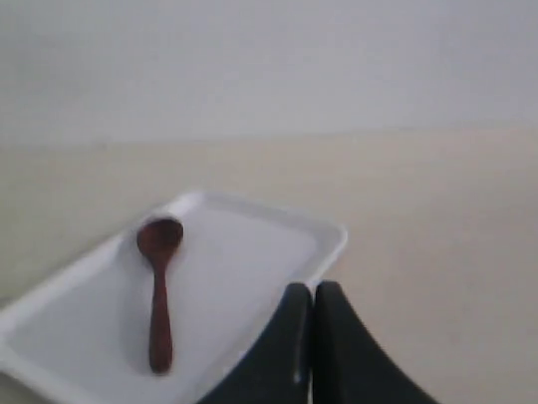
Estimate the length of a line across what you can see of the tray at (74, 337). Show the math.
Real span ≈ 25.5 cm
Edge pixels: (42, 395), (306, 216)
Span in the image = √((306 - 42)² + (395 - 216)²) = 319 px
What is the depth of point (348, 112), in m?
0.675
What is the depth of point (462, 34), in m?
0.632
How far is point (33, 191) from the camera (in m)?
0.547
